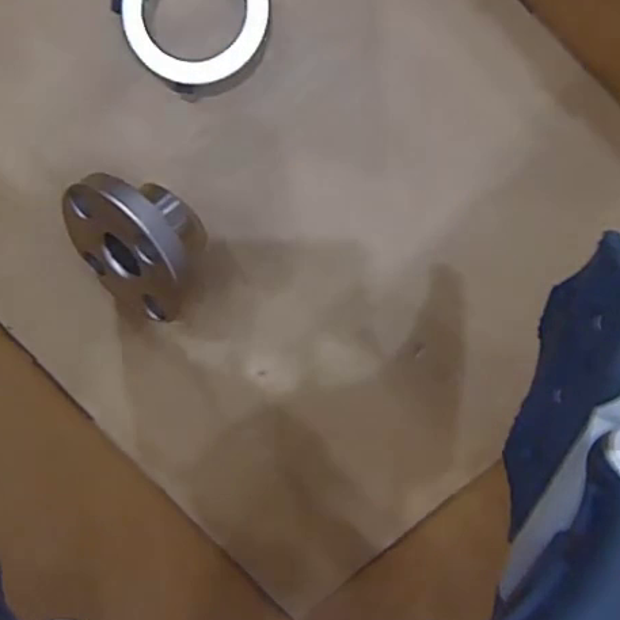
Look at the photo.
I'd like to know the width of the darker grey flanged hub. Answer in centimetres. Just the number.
4.8
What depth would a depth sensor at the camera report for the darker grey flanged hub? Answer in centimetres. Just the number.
20.3
